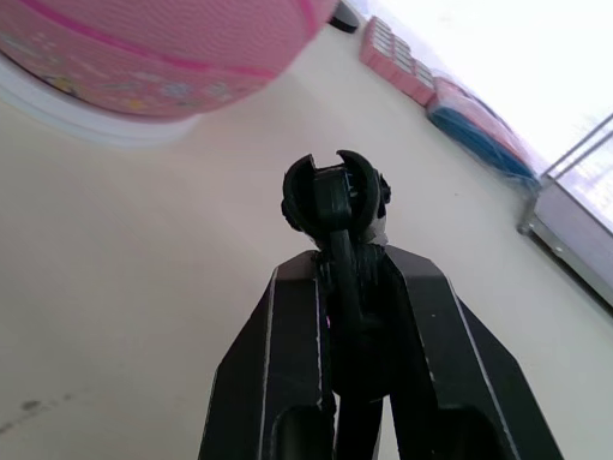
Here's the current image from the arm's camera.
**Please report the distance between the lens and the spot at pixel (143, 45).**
15.2 cm

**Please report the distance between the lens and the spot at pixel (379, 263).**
8.8 cm

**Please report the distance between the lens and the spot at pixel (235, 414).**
6.0 cm

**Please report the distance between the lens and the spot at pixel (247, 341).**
7.0 cm

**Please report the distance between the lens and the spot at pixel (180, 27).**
15.0 cm

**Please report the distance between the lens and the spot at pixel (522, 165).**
56.0 cm

